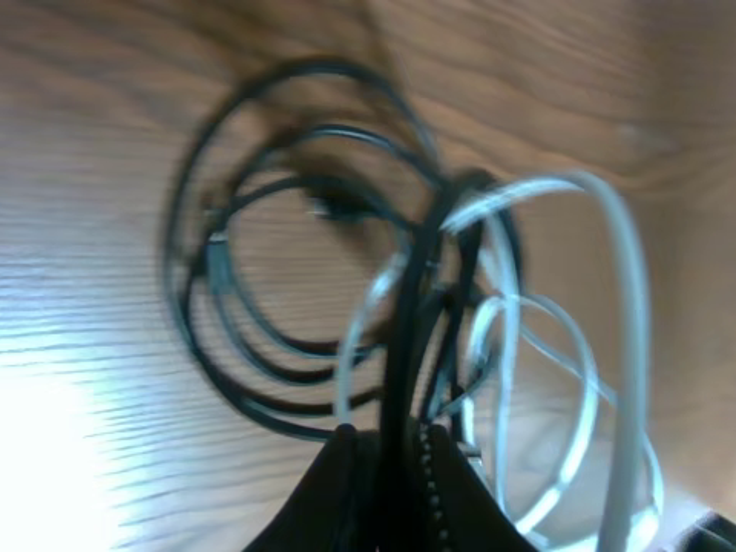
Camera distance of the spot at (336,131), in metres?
Close to 0.221 metres.
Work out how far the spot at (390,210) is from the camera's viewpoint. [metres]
It's 0.247 metres away.
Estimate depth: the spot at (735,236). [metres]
Estimated at 0.507 metres.
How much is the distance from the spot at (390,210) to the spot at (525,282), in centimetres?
roughly 12.8 centimetres
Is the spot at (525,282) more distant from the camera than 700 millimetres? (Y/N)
N
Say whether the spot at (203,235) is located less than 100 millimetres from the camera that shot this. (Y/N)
N
